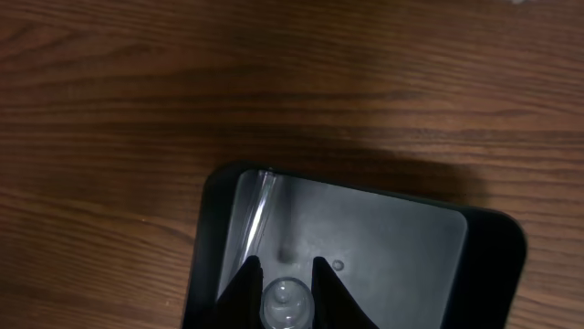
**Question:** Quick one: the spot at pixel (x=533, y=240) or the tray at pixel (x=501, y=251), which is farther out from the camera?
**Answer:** The spot at pixel (x=533, y=240), it's more distant.

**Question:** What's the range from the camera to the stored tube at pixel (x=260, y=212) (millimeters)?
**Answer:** That's 210 millimeters.

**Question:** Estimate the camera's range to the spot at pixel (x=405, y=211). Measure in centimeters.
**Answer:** Roughly 20.5 centimeters.

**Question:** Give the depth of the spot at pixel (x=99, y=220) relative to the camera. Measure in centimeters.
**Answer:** I'd estimate 21.8 centimeters.

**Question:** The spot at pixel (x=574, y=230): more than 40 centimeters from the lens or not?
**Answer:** no

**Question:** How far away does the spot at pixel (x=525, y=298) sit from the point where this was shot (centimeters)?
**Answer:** 20.8 centimeters or so.

